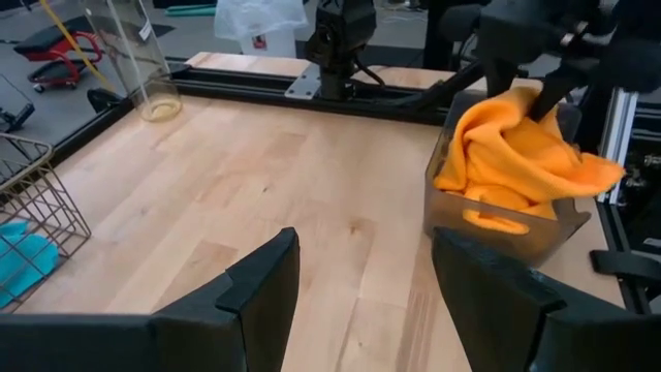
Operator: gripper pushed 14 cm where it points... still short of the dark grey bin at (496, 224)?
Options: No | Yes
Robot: Yes
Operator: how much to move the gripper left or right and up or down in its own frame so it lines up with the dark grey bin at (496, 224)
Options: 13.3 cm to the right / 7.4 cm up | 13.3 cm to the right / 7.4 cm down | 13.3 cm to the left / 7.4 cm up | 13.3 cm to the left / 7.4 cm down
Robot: 13.3 cm to the right / 7.4 cm down
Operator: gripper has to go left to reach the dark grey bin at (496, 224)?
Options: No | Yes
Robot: No
